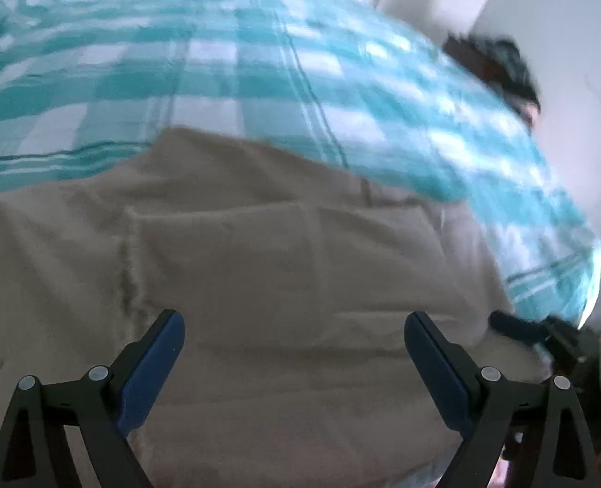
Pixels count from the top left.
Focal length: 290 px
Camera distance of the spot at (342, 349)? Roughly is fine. 151 millimeters
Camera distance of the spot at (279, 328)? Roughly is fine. 152 millimeters
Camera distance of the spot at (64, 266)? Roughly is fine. 127 millimeters
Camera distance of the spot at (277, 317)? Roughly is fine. 155 millimeters
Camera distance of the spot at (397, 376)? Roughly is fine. 145 millimeters
